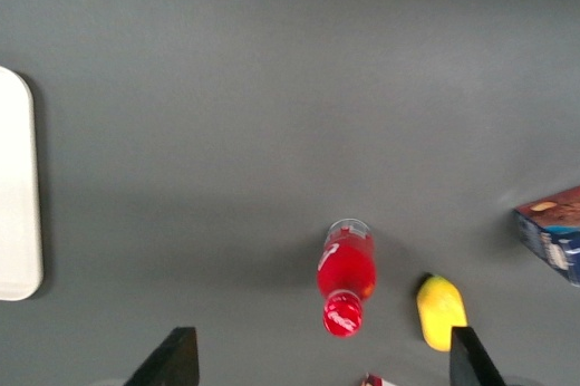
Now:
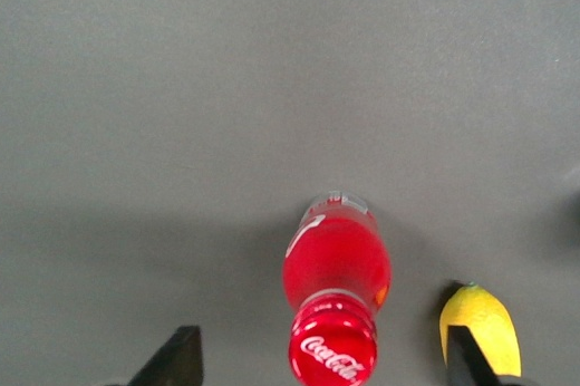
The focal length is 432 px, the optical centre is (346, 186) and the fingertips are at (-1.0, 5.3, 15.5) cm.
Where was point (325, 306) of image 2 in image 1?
[338, 298]
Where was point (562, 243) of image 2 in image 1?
[497, 245]
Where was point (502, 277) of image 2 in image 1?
[457, 268]
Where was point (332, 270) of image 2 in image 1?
[342, 278]
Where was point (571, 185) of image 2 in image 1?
[502, 207]
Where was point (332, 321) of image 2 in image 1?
[342, 306]
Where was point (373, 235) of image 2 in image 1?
[366, 256]
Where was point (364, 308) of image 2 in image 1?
[357, 300]
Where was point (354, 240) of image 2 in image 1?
[353, 260]
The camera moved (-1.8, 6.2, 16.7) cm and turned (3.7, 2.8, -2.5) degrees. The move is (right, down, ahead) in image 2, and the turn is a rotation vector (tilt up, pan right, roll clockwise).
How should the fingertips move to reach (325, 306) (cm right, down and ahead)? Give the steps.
In image 1: (338, 298)
Lens distortion: small
Corrected for the turn = (338, 298) rotated by (-3.7, -2.8, 2.5) degrees = (311, 328)
Disparity in y = 328 − 306 = 22 px
Pixels from centre = 328 − 186 = 142 px
Depth = (focal length × move down − pixels from centre × move ahead) / disparity = (432 × 6.2 − 142 × 16.7) / 22 = (2678.4 − 2371.4) / 22 = 307 / 22 = 14.0 cm
Right of the camera = (x − centre x) × depth / focal length = (325 − 346) × 14.0 / 432 = -0.7 cm
Down from the camera = (y − centre y) × depth / focal length = (306 − 186) × 14.0 / 432 = 3.9 cm
Offset = (right, down, depth) − fingertips = (-0.7, 3.9, 14.0) − (-1.0, 5.3, 15.5) = (0.3, -1.4, -1.5) cm
Between the fingers? maybe
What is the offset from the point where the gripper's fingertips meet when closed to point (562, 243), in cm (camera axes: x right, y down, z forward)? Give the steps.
In image 1: (497, 245)
Lens distortion: small
Corrected for the turn = (497, 245) rotated by (-3.7, -2.8, 2.5) degrees = (472, 279)
Disparity in x = 472 − 562 = -90 px
Pixels from centre = 472 − 346 = 126 px
Depth = (focal length × move right − pixels from centre × move ahead) / disparity = (432 × (-1.8) − 126 × 16.7) / (-90) = (-777.6 − 2104.2) / (-90) = -2881.8 / (-90) = 32.0 cm
Right of the camera ≈ 16.2 cm
Down from the camera ≈ 4.3 cm
Offset = (right, down, depth) − fingertips = (16.2, 4.3, 32.0) − (-1.0, 5.3, 15.5) = (17.2, -1.0, 16.5) cm
Between the fingers? no
